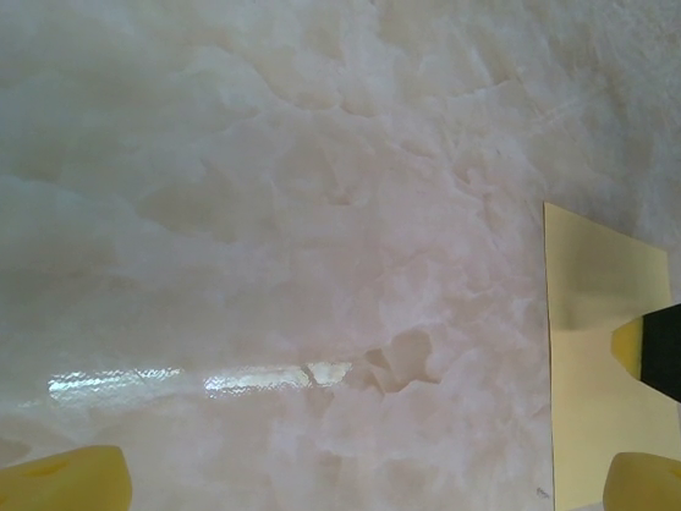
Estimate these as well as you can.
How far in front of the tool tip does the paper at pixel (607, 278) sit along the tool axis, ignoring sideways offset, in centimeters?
about 25.5 centimeters
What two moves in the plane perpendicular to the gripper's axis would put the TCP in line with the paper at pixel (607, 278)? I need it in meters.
0.176 meters right / 0.070 meters down
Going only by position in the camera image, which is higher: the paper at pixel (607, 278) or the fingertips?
the paper at pixel (607, 278)
